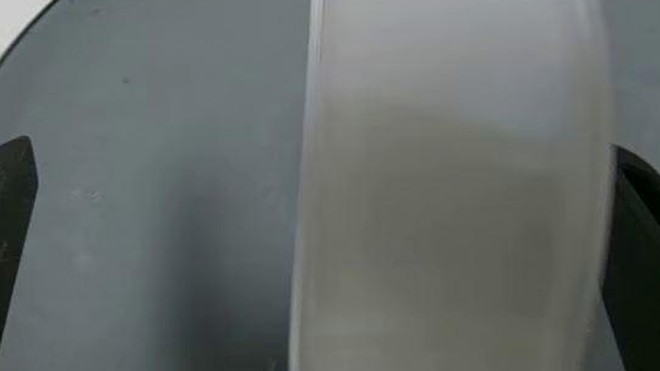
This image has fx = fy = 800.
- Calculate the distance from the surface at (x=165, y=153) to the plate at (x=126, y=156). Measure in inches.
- 0.5 in
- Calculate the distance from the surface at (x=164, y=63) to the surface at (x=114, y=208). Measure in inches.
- 2.0 in
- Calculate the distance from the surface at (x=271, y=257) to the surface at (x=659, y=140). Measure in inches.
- 4.6 in
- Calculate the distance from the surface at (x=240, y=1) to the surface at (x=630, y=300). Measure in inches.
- 6.7 in
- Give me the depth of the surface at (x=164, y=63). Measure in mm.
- 242 mm
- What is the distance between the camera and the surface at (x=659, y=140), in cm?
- 24.2 cm
